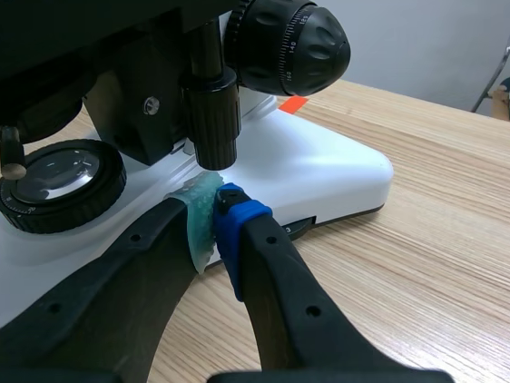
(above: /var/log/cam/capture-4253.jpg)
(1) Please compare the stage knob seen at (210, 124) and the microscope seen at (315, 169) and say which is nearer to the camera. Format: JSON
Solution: {"result": "stage knob"}
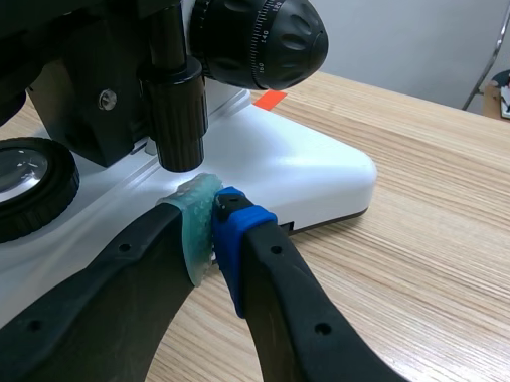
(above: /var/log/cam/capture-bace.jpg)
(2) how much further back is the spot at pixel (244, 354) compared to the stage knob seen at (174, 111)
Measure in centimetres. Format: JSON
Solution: {"result_cm": 5.0}
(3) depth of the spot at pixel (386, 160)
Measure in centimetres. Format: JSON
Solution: {"result_cm": 32.5}
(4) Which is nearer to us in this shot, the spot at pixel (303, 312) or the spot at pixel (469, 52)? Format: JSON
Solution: {"result": "spot at pixel (303, 312)"}
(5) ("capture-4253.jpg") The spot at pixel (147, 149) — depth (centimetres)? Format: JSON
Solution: {"result_cm": 19.8}
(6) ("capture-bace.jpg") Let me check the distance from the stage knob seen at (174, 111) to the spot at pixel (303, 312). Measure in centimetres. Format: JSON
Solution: {"result_cm": 10.8}
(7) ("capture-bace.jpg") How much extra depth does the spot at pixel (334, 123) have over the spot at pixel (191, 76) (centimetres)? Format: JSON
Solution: {"result_cm": 21.3}
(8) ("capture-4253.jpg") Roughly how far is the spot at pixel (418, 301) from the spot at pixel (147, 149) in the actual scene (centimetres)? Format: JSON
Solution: {"result_cm": 18.6}
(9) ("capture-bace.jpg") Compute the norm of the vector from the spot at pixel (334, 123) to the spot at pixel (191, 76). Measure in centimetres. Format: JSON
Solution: {"result_cm": 23.5}
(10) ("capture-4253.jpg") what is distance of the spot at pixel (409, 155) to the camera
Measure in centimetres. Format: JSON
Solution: {"result_cm": 32.2}
